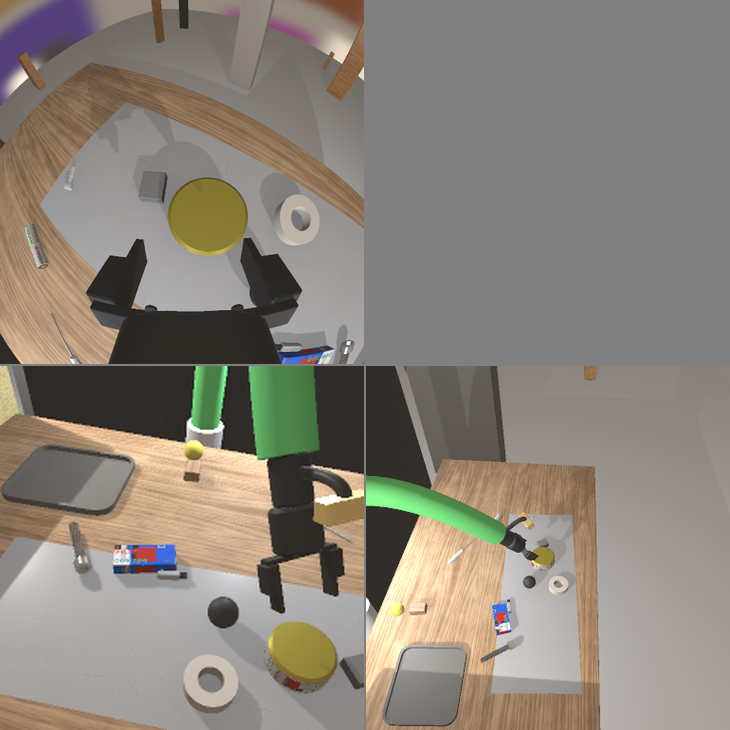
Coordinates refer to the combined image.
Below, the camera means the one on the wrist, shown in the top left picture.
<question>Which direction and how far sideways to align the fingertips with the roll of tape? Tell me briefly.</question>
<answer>I'd say 15.1 centimeters to the right.</answer>
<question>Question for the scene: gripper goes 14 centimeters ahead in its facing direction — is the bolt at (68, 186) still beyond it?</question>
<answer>Nope.</answer>
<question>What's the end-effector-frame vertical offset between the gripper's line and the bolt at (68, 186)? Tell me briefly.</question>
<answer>Jog 2.5 centimeters up.</answer>
